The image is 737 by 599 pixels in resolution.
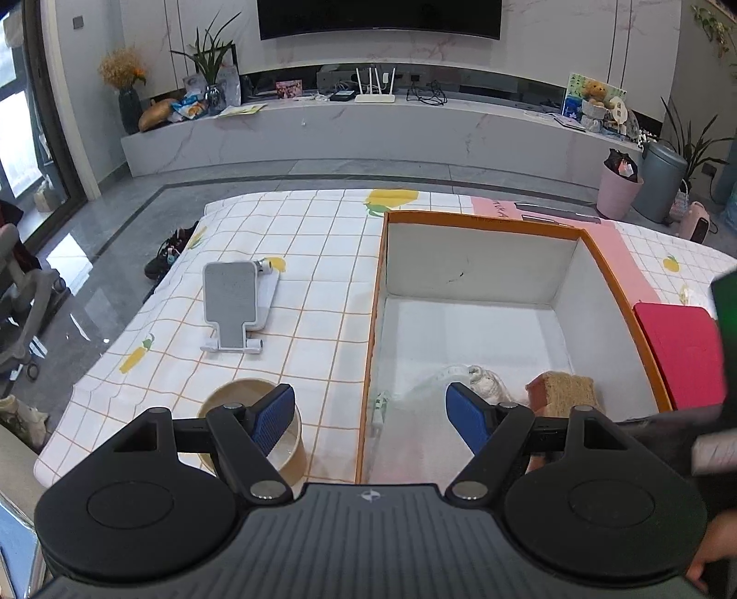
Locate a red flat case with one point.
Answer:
(681, 350)

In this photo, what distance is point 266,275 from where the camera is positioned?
410mm

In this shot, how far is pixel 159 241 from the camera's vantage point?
1246mm

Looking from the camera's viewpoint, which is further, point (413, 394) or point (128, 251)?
point (128, 251)

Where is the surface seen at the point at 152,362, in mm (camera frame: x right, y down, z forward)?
(-243, 62, 327)

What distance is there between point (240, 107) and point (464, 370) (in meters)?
1.880

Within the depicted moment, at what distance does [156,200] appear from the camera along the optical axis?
1.511 m

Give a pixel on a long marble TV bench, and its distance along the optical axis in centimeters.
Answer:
(369,129), 152.9 centimeters

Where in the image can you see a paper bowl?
(290,455)

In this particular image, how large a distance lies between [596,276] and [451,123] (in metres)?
1.459

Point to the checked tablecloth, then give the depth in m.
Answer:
(313, 239), 0.471 m

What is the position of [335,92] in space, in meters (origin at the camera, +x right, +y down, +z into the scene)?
(-0.183, -1.110, 1.545)

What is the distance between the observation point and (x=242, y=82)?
1599mm

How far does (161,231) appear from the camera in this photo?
1291 millimetres

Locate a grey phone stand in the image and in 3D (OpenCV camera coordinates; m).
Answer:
(232, 304), at (-0.141, -0.002, 0.334)

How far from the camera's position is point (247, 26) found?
4.355ft

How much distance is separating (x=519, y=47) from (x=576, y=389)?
1.844 meters

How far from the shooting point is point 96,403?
29.3 centimetres

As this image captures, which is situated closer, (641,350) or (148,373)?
(641,350)

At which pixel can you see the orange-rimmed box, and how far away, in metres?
(476, 222), 0.316 metres

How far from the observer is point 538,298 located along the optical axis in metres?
0.371

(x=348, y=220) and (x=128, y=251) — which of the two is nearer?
(x=348, y=220)

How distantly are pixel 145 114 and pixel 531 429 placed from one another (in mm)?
2324
